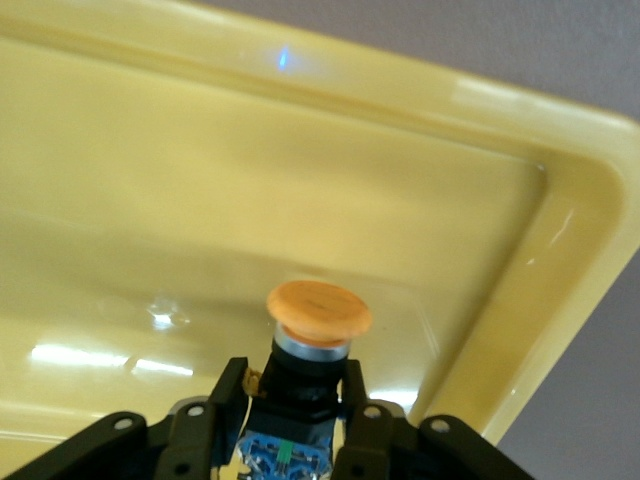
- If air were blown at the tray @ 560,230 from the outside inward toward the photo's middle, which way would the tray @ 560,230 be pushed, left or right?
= left
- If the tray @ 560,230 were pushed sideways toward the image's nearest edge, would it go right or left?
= right
